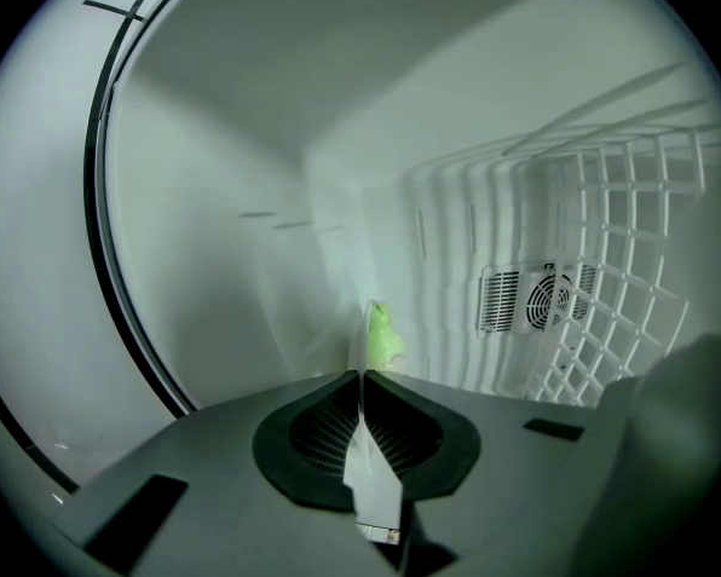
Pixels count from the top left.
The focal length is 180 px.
**Find the depth of the surface at (x=505, y=315). Give it in cm.**
about 21.1 centimetres

**Find the depth of the surface at (x=434, y=419). Give it in cm.**
about 5.7 centimetres

**Find the depth of the surface at (x=421, y=232). Give it in cm.**
about 19.9 centimetres

**Find the depth of the surface at (x=336, y=416). Give it in cm.**
about 8.4 centimetres

